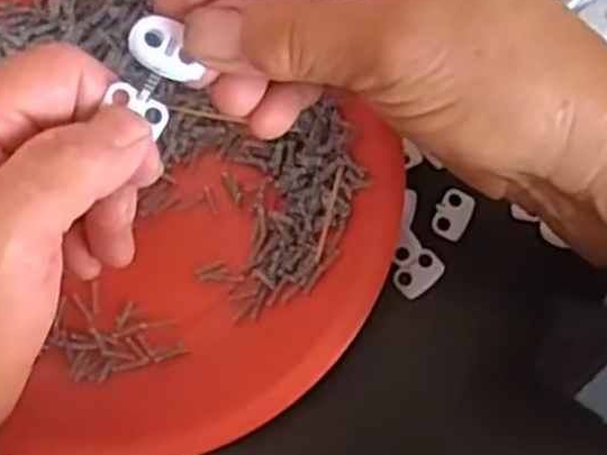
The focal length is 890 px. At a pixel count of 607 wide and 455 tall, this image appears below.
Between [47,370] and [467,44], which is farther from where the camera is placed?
[47,370]

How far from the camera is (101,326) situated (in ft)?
1.044

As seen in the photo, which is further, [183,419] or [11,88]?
[183,419]

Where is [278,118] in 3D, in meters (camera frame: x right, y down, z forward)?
(-0.008, -0.033, 0.269)

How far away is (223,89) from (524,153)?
0.090 metres

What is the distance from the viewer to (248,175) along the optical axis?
1.084ft

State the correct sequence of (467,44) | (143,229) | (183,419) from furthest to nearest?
(143,229) → (183,419) → (467,44)

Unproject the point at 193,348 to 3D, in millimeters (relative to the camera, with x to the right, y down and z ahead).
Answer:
(-39, 43, 319)

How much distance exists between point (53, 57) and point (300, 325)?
12.2cm

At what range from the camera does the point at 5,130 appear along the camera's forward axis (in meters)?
0.232

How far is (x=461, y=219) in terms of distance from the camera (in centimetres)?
32.6

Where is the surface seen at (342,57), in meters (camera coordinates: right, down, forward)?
(0.010, -0.043, 0.226)

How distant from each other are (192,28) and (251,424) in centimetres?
12.7

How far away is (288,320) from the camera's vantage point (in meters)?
0.310

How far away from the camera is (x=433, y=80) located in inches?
8.66

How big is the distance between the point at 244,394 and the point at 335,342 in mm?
34

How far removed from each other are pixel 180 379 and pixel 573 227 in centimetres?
14.3

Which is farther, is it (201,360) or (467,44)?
(201,360)

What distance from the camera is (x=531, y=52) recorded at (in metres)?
0.219

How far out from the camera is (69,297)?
1.052 ft

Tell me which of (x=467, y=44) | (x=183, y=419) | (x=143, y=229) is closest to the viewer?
(x=467, y=44)

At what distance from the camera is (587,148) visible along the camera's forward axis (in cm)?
22.7

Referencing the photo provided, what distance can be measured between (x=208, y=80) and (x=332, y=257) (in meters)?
0.084
